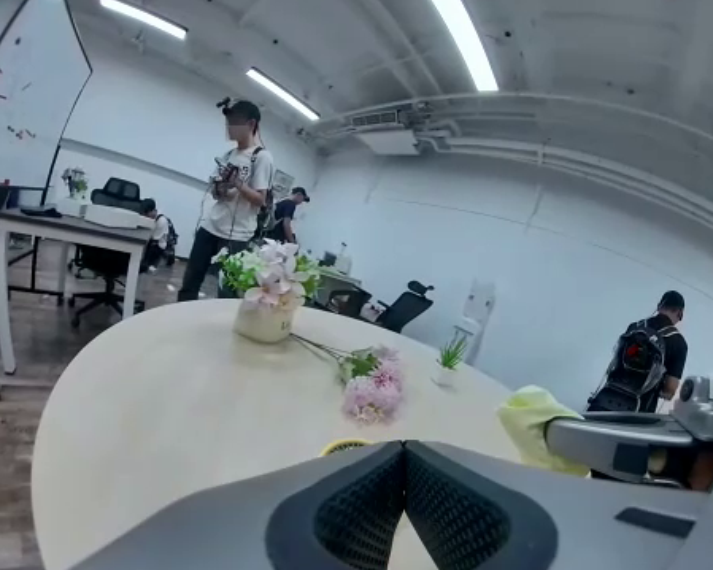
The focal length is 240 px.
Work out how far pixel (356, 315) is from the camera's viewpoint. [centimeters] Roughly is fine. 302
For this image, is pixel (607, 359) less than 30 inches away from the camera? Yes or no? no
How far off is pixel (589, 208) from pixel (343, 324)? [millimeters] 3151
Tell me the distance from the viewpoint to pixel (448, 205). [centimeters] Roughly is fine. 322
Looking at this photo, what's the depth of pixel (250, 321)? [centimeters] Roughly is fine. 45
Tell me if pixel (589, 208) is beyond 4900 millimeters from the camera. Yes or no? no
